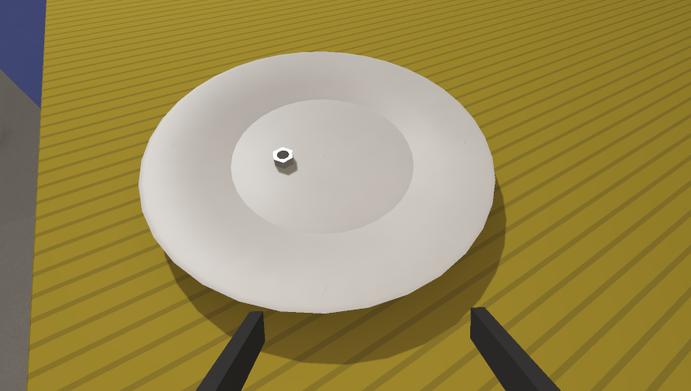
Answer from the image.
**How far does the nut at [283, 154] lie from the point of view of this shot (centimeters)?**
20.1 centimeters

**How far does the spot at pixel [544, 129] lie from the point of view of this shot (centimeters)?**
24.0 centimeters

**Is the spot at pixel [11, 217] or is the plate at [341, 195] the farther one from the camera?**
the spot at pixel [11, 217]

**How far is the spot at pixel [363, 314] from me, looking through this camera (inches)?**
5.8 inches

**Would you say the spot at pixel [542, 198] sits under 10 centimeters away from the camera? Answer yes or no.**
no

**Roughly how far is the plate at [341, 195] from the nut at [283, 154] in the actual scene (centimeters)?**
5.4 centimeters

